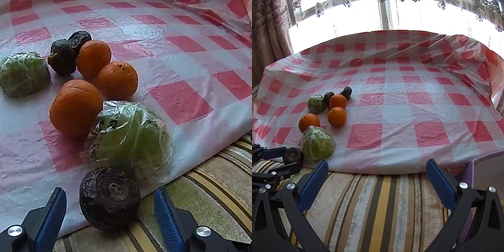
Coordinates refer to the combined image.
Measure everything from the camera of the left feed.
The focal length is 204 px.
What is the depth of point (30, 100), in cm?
19.0
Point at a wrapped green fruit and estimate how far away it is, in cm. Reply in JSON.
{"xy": [133, 139], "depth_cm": 13.0}
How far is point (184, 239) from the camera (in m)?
0.072
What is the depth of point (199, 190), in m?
0.138
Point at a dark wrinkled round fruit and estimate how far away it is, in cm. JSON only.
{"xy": [109, 198], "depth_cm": 11.2}
